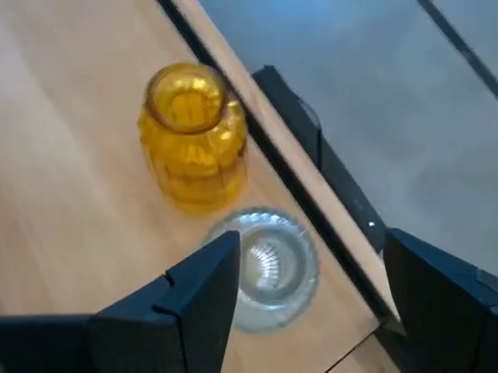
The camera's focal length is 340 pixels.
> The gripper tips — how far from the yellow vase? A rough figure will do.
74 mm from the fingertips.
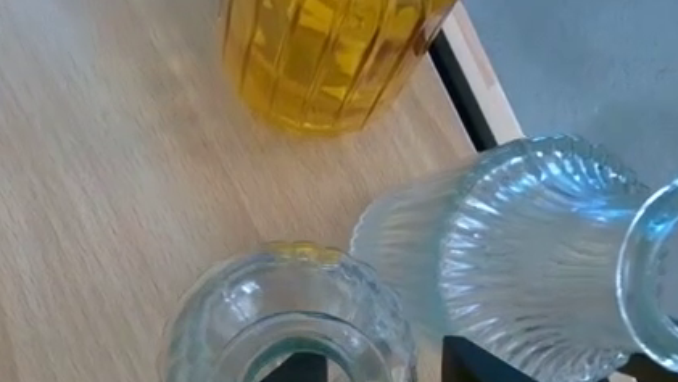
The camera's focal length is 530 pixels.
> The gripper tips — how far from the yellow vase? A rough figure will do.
72 mm from the fingertips.
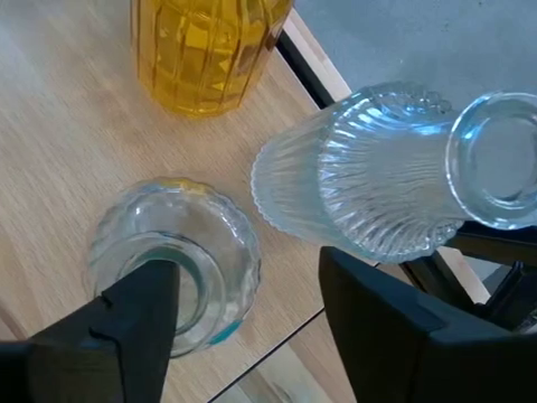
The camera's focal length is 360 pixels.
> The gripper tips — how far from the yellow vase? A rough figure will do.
73 mm from the fingertips.
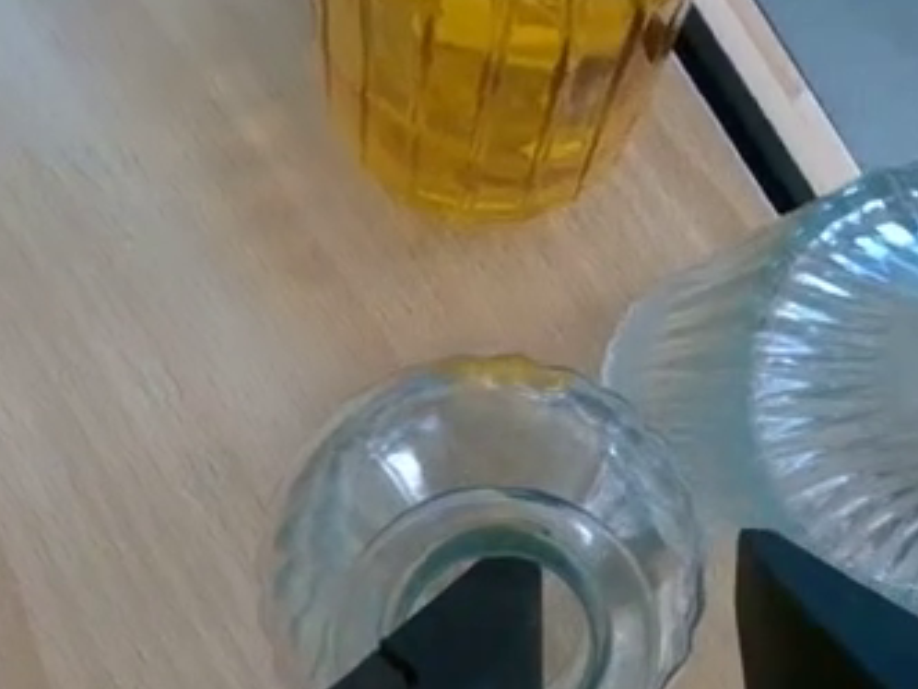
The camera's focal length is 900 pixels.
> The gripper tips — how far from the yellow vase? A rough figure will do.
70 mm from the fingertips.
